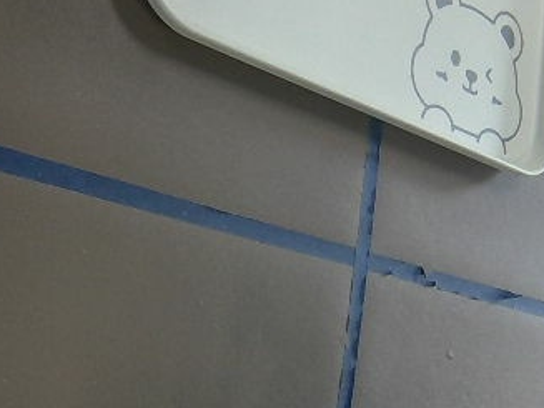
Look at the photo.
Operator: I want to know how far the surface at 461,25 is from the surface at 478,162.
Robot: Approx. 8.1 cm.
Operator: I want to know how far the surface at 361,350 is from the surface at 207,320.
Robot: Approx. 10.1 cm.
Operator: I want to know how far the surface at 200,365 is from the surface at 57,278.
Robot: Approx. 8.0 cm.
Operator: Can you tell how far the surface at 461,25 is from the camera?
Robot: Approx. 48.5 cm.
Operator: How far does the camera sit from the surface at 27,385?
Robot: Approx. 29.3 cm.
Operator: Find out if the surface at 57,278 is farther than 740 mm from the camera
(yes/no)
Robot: No.
